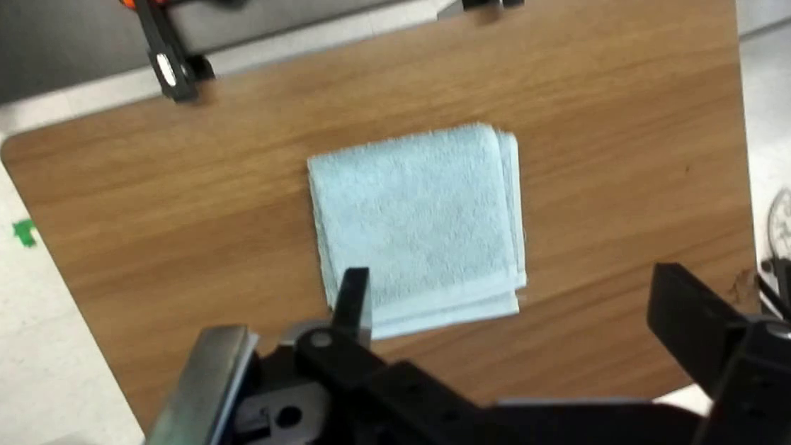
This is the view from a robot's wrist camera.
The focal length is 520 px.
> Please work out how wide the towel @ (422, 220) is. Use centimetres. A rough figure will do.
About 19 centimetres
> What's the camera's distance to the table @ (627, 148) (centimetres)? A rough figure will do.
About 49 centimetres
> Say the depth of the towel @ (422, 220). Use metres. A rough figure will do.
About 0.46 metres
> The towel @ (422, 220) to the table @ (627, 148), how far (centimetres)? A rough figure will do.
About 21 centimetres
